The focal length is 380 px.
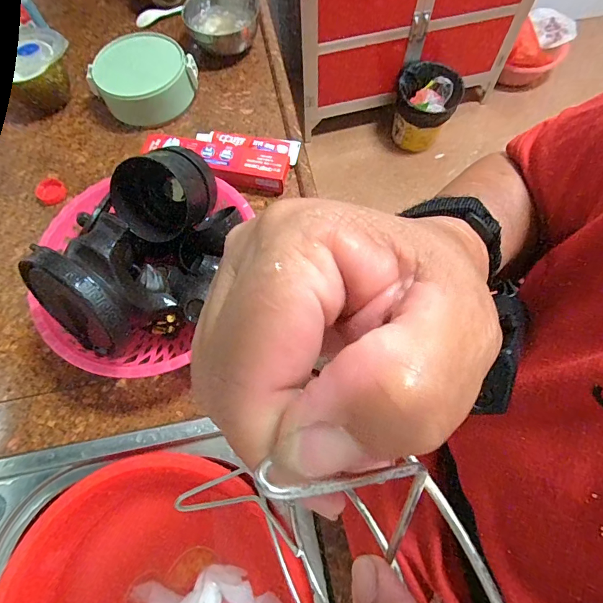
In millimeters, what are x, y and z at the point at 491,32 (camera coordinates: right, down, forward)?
(634, -900, 1272)

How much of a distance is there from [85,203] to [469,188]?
44.4cm

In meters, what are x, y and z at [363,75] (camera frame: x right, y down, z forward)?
(0.217, -0.787, 1.323)

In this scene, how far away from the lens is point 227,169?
1.777 feet

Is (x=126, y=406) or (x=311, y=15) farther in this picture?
(x=311, y=15)

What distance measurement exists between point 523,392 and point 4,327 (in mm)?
589

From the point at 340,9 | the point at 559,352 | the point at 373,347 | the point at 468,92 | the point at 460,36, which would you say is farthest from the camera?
the point at 468,92

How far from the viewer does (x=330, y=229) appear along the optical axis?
84mm

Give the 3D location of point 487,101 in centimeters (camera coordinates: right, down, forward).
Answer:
(74.0, -79.7, 151.5)

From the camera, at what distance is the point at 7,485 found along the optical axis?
0.43 m

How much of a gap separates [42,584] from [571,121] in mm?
641

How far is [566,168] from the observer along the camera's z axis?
0.657 feet

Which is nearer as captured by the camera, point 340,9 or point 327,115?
point 340,9

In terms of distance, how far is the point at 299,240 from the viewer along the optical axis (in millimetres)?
83

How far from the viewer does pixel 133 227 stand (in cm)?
42.9

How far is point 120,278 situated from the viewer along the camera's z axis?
0.36m

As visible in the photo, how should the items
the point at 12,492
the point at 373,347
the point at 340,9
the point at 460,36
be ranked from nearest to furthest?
the point at 373,347
the point at 12,492
the point at 340,9
the point at 460,36

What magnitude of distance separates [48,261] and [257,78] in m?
0.50

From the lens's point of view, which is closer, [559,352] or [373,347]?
[373,347]

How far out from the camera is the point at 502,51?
1.36 m

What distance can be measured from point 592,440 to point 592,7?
254.4cm

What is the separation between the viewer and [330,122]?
57.94 inches

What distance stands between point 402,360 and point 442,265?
0.03 metres
